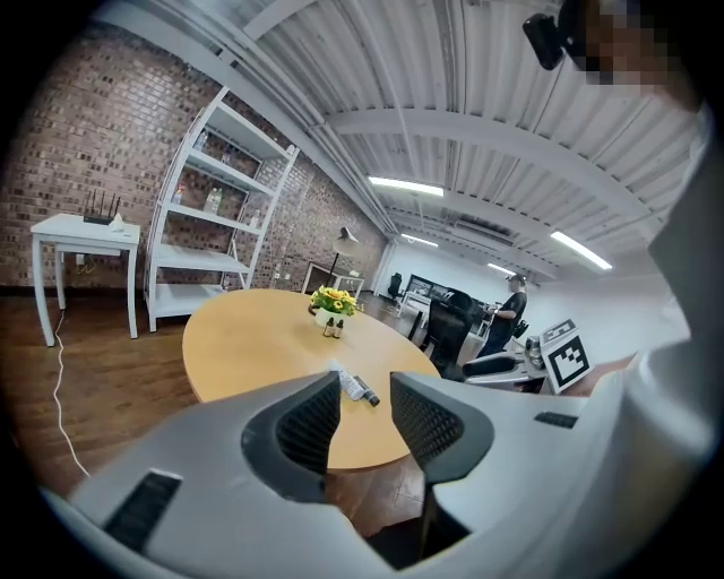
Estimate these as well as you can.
How far away from the viewer does the surface at column 453, row 311 sit?
4.1 feet

Point to a person, then give the depth in feet.
column 510, row 305, 6.3 feet

Point to any office chairs, then give the depth in feet.
column 448, row 322, 4.2 feet

How far away from the viewer does the surface at column 358, row 385 sit?
1.3 feet

